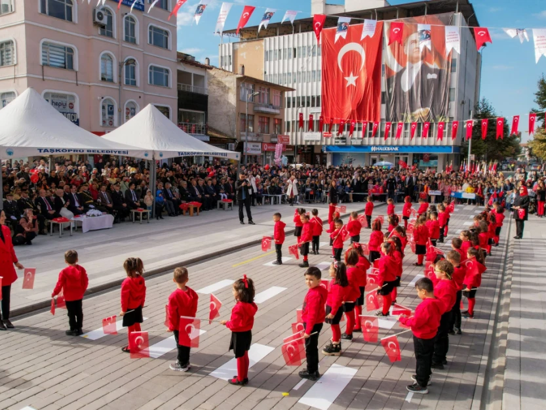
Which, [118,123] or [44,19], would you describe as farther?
[118,123]

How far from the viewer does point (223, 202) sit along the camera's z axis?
2167 centimetres

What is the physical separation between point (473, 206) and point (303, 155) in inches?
1580

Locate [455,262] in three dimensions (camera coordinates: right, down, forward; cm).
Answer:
(268, 85, 673)

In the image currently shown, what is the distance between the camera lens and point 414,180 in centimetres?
2814

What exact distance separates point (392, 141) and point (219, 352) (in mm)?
55898

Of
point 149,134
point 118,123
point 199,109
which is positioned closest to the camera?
point 149,134

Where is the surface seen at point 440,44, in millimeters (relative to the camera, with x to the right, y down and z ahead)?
(18622, -17929, 50862)

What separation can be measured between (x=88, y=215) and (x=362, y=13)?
183ft

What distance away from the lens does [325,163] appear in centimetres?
6552

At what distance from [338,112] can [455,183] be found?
12592 millimetres

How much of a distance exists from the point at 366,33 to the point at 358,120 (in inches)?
706

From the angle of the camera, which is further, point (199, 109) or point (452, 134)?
point (452, 134)

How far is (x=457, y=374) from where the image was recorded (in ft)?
19.4

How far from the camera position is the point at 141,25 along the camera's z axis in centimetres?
3227

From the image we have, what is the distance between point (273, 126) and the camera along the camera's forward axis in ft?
181

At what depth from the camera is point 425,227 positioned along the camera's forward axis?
11126 millimetres

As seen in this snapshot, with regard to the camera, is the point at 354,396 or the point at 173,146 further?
the point at 173,146

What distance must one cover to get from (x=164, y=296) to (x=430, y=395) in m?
5.02

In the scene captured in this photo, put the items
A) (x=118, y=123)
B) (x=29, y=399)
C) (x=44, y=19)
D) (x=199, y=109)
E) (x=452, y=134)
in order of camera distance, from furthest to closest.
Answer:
1. (x=452, y=134)
2. (x=199, y=109)
3. (x=118, y=123)
4. (x=44, y=19)
5. (x=29, y=399)

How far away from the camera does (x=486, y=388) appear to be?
563 cm

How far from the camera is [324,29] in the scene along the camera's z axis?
112 feet

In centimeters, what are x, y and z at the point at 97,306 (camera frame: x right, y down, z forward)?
(-319, 184, 774)
